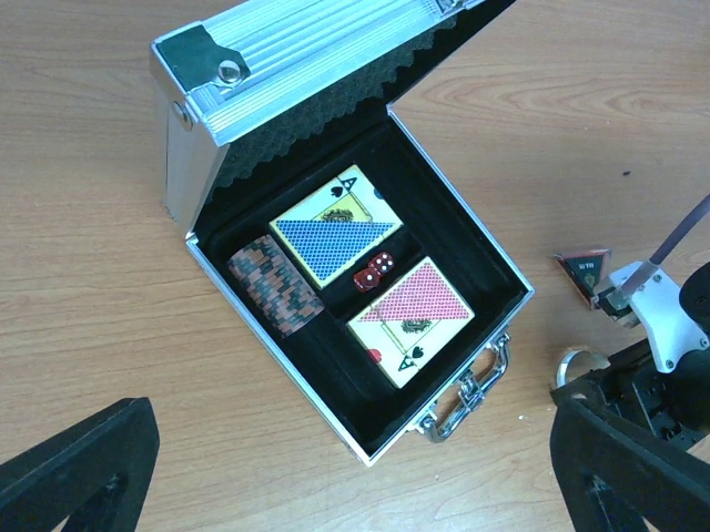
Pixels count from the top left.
Point (326, 359) is at a depth of 0.33 m.
A straight line from point (321, 357) to point (537, 418) would be 0.21 m long.
The distance separating point (326, 359) and point (450, 359) is roughly 0.10 m.
